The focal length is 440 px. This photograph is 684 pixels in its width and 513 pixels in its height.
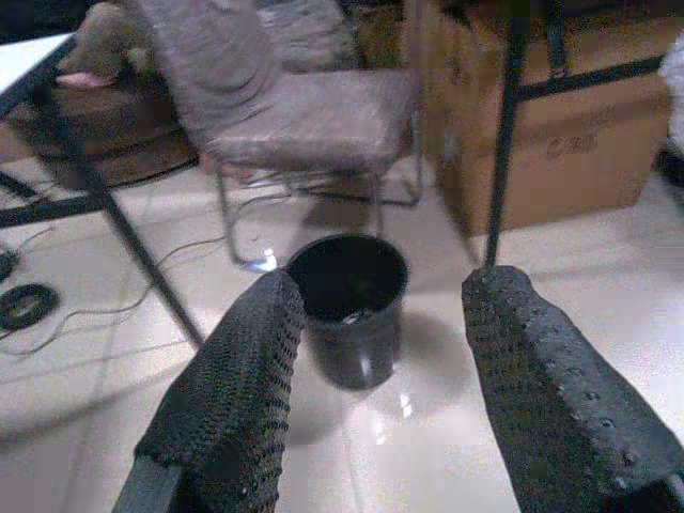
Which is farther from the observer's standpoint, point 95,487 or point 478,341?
point 95,487

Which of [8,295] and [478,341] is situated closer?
[478,341]

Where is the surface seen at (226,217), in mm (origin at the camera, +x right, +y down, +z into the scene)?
(-313, -99, 1121)

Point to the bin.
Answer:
(348, 306)

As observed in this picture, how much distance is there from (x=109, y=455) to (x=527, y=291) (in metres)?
1.031

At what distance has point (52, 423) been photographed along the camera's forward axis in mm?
952

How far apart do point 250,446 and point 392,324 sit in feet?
2.523

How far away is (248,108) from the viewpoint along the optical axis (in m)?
1.019

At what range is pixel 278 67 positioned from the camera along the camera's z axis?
1.154 m

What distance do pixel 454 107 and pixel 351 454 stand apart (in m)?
0.840

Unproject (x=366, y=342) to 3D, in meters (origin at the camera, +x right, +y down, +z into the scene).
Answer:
(0.034, 0.158, 0.797)

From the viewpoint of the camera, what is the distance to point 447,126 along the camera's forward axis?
1175 mm

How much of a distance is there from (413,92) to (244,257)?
65.0 centimetres

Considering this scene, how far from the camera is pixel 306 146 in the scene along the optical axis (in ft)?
2.871

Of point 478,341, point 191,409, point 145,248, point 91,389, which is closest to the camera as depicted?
point 191,409

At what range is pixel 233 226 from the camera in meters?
1.383

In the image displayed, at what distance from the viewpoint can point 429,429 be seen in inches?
33.49

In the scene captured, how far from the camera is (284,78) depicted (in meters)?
1.136
